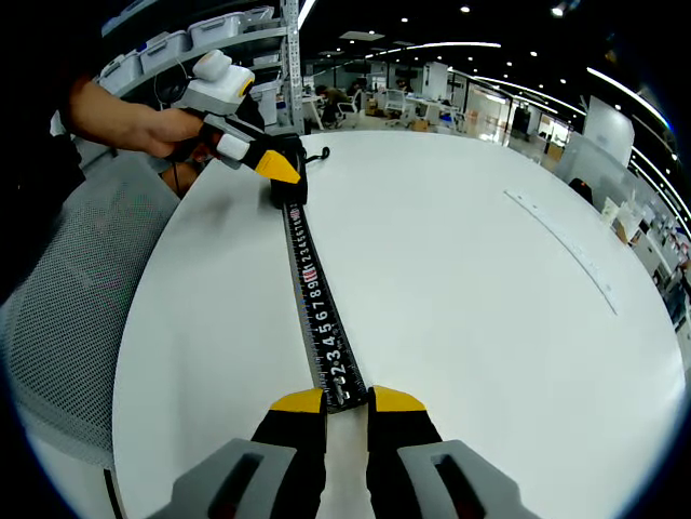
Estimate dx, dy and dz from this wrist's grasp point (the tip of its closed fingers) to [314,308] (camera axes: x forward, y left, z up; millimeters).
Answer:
(33, 27, 38)

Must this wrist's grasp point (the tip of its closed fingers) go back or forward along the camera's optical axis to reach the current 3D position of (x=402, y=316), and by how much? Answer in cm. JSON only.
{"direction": "forward", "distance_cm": 4.0}

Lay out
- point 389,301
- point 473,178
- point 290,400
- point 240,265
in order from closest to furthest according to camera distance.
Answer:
point 290,400 < point 389,301 < point 240,265 < point 473,178

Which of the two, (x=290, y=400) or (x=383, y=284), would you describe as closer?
(x=290, y=400)

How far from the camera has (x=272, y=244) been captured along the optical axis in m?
0.221

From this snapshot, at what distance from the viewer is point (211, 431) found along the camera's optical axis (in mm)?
101

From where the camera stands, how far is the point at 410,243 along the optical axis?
0.221 meters

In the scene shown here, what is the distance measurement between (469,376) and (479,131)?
5.604 metres

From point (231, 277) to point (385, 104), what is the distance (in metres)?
5.111

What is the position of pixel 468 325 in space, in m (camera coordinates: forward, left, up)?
(0.158, -0.093, -0.040)

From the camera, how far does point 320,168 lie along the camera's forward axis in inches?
14.03

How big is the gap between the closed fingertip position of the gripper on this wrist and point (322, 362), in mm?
22

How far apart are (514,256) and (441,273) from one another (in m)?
0.112

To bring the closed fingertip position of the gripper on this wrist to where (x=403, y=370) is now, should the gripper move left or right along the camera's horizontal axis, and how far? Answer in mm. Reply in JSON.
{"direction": "right", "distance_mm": 32}

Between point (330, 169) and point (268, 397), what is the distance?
13.53 inches

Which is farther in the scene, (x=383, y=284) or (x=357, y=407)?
(x=383, y=284)

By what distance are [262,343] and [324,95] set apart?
14.809ft

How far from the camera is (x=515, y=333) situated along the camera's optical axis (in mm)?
150

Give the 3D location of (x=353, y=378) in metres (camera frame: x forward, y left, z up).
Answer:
(0.115, -0.003, -0.056)

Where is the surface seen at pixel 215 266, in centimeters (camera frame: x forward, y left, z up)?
(20.2, 13.3, 0.8)

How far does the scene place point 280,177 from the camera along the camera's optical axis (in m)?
0.226

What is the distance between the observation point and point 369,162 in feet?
1.230

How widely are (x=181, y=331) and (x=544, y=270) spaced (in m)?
0.382

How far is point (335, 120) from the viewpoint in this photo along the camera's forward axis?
3.452m

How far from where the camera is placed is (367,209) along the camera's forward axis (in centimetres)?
26.4

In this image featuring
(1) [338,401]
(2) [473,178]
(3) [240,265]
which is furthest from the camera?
(2) [473,178]

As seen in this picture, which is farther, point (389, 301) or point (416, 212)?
point (416, 212)
